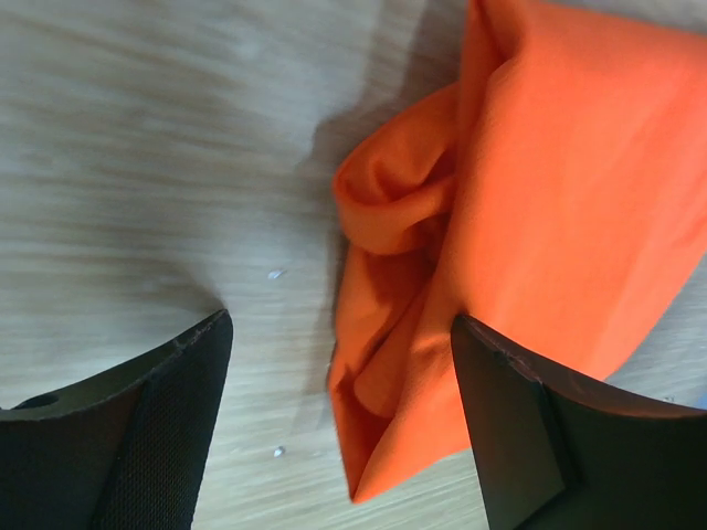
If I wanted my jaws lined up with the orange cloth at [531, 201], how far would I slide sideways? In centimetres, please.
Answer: 6.1 cm to the right
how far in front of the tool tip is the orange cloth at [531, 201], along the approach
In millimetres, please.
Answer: 24 mm
